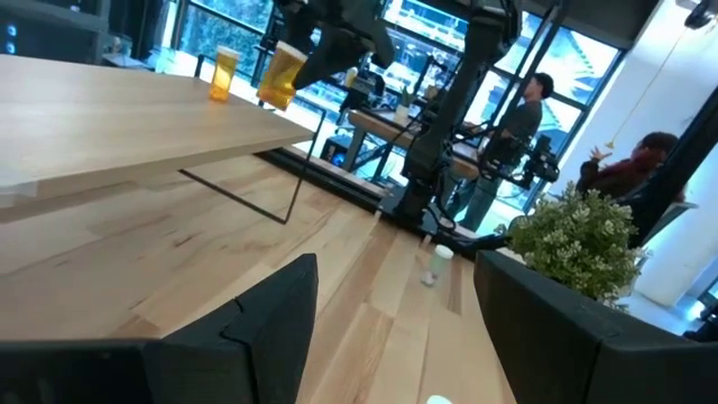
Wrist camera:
[INFO] pixel 451,85 depth estimate (centimetres): 65.5
[INFO] direct distance pixel 132,25–pixel 103,143 (centimetres): 443.2
[INFO] pixel 132,25 camera range (centimetres): 365.5
